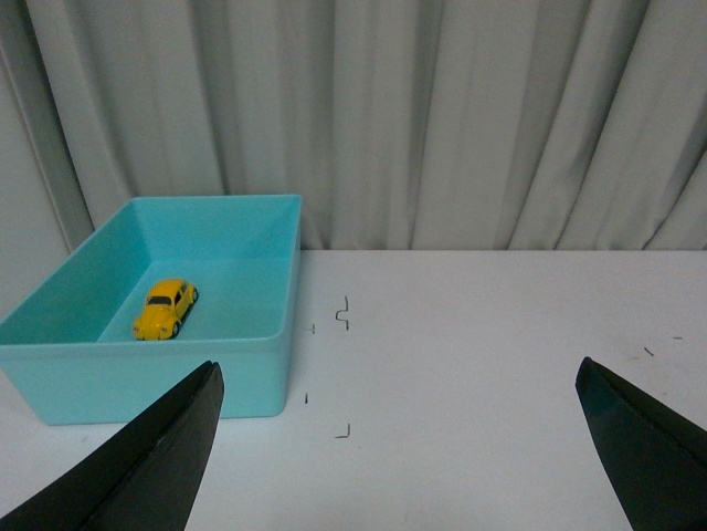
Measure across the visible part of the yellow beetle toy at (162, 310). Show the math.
Physical span: about 4.5 cm
Endpoints: (146, 301), (182, 321)
Span in the image = sqrt((182 - 146)^2 + (321 - 301)^2) = 41 px
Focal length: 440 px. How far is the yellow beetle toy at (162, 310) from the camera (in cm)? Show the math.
Distance = focal length * physical span / span in the image = 440 * 4.5 / 41 = 48.3 cm
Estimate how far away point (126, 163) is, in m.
0.55
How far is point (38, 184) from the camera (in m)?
0.54
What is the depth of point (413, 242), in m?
0.62
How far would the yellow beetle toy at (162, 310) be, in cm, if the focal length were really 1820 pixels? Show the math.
Distance = focal length * physical span / span in the image = 1820 * 4.5 / 41 = 199.8 cm
